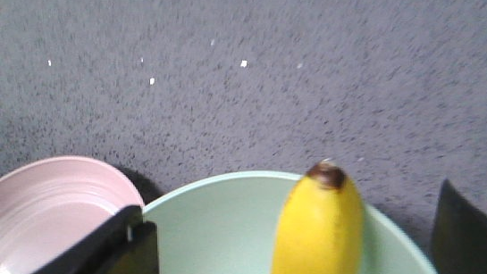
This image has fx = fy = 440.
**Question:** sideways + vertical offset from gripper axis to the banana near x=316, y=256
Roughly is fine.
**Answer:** Move the gripper 1 cm right and 5 cm down.

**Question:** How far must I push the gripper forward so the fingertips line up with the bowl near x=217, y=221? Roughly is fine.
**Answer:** 11 cm along the approach axis.

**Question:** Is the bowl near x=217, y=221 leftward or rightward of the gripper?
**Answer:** Left, as far as I can tell.

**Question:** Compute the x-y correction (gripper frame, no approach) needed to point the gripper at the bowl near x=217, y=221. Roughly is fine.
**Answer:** The sideways and vertical offset from the gripper's axis to the bowl near x=217, y=221 is 4 cm left and 7 cm down.

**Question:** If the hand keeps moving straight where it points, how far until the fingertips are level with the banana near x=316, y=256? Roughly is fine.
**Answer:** 6 cm from the fingertips.

